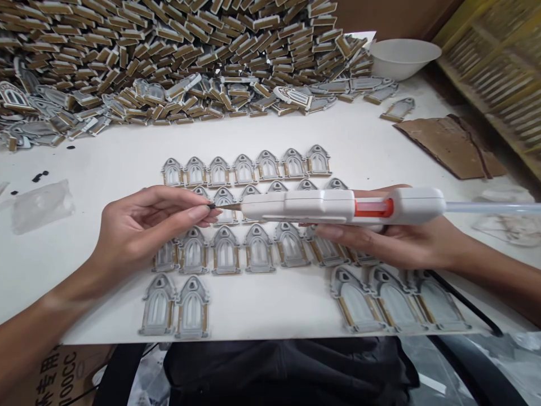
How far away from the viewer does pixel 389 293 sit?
21.4 cm

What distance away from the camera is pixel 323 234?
0.139 metres

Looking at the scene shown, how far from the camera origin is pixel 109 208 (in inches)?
5.37

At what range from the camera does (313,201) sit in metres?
0.112

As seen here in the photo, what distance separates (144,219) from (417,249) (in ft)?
0.759

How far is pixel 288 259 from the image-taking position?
22.3 cm

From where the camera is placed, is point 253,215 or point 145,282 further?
point 145,282

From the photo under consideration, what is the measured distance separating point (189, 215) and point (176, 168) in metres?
0.171

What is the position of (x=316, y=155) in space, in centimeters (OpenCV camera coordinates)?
(7.0, -10.0, 29.9)

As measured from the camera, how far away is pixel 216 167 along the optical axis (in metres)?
0.275

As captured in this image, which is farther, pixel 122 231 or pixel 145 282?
pixel 145 282

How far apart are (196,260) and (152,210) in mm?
102

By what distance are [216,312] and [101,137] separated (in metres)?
0.442

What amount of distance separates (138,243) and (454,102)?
55.2cm

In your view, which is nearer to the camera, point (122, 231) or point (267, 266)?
point (122, 231)

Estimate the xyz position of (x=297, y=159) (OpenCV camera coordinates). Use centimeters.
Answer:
(3.9, -9.2, 29.2)

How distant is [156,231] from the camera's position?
13.2 centimetres

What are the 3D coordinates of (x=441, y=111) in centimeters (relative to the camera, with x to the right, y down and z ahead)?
(28.6, -21.1, 36.0)

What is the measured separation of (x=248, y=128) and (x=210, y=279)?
12.98 inches

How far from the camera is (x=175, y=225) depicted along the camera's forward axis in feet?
0.451

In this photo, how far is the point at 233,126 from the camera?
32.4 cm
